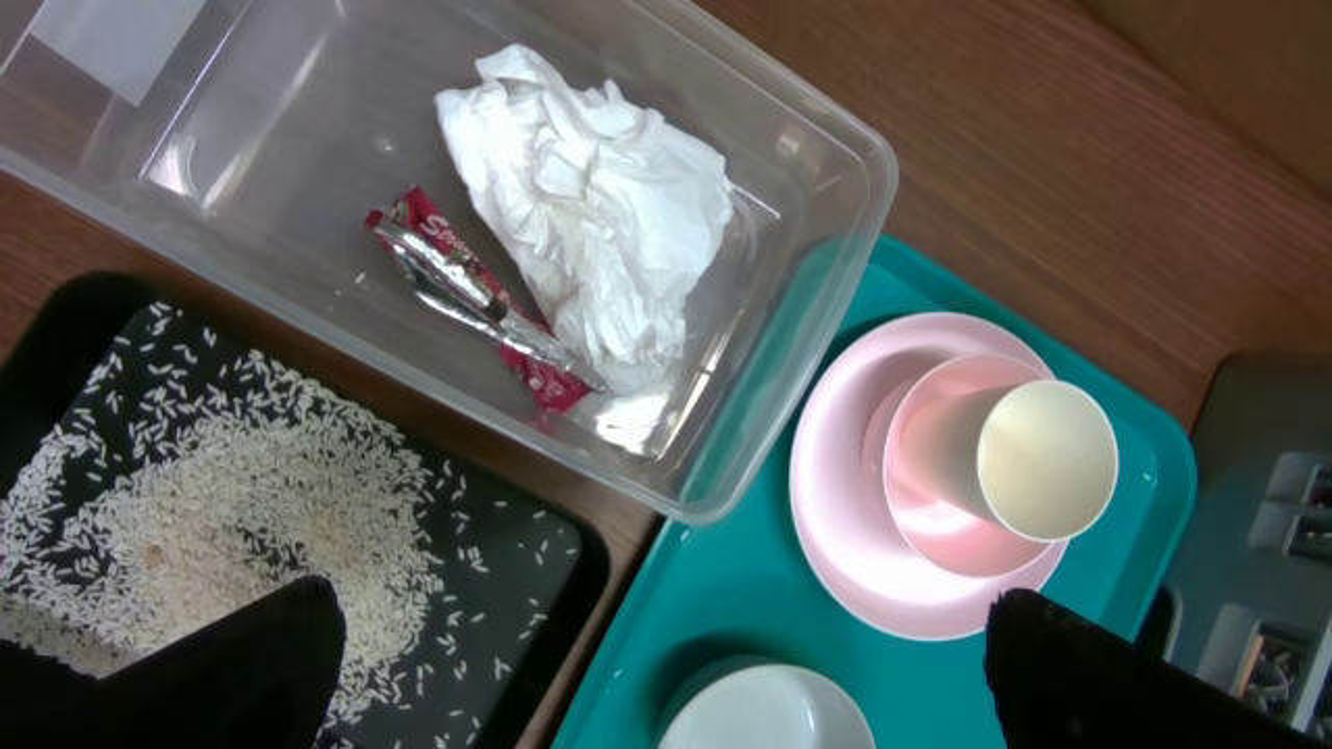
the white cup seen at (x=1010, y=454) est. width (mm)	65
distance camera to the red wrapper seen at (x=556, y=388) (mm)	343
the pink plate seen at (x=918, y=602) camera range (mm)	395
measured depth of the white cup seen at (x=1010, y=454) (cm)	32.6
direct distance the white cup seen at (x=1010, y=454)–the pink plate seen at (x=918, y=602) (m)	0.118
